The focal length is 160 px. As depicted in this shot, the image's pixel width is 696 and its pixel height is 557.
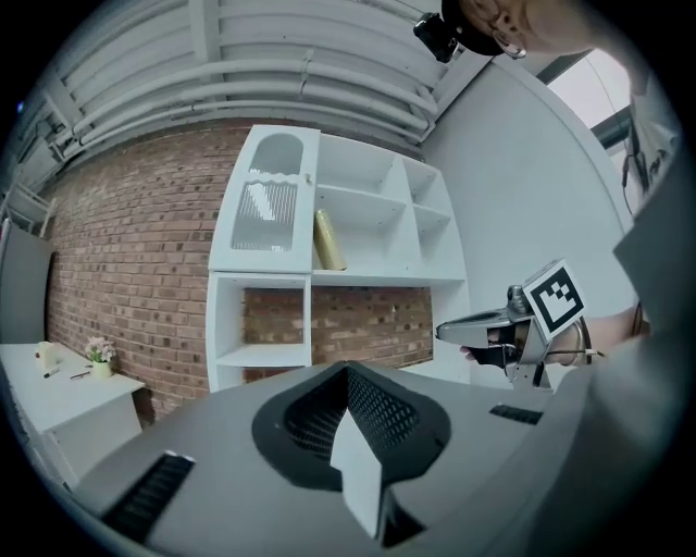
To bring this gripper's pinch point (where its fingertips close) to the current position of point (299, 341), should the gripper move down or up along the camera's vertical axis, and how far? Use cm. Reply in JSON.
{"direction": "down", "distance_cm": 23.3}

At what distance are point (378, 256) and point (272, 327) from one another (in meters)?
0.624

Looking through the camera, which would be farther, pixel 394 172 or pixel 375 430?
pixel 394 172

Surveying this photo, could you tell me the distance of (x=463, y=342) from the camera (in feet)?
0.577

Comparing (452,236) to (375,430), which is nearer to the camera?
(375,430)

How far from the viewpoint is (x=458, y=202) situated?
100.5 centimetres

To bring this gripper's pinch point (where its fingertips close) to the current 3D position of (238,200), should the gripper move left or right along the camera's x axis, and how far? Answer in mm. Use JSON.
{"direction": "left", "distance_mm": 350}

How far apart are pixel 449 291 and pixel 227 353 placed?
0.984 meters

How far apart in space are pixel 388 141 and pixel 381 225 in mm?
1017

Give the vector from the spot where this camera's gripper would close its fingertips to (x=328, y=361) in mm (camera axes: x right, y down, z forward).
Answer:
(-99, 347, 629)

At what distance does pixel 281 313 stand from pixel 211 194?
76.6 centimetres

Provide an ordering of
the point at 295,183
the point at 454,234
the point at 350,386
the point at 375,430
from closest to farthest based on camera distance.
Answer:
the point at 375,430
the point at 350,386
the point at 295,183
the point at 454,234

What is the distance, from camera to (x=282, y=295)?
720mm

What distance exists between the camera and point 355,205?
65.3 centimetres

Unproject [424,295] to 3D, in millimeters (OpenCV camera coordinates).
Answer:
(486, 105, 980)

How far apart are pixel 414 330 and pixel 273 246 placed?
34.31 inches

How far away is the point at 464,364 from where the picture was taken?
2.107 feet

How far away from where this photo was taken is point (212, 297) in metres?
0.378

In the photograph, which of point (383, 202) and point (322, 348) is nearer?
point (383, 202)

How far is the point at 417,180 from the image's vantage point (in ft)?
2.767

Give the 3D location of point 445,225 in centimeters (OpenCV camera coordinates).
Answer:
(51.4, -28.1, 77.0)

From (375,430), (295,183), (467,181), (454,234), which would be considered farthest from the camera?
(467,181)

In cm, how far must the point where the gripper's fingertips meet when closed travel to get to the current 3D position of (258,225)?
48.4

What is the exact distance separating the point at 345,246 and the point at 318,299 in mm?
290

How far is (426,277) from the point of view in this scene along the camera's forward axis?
24.07 inches

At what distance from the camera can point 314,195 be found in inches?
19.87

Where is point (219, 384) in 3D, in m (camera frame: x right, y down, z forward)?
(-0.363, 0.299, 0.343)
